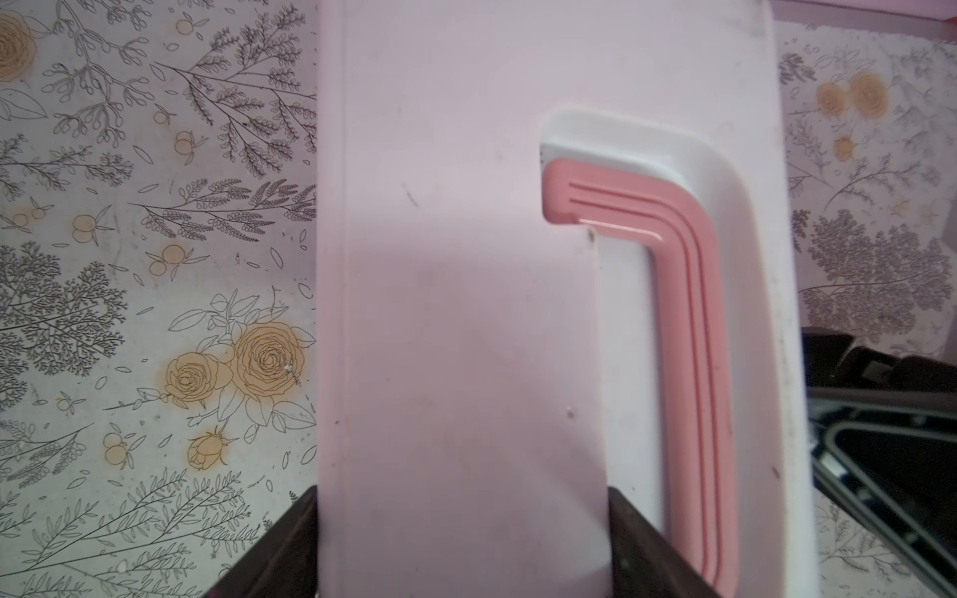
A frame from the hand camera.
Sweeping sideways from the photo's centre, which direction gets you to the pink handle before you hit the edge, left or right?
Right
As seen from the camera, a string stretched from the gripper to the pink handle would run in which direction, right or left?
Right
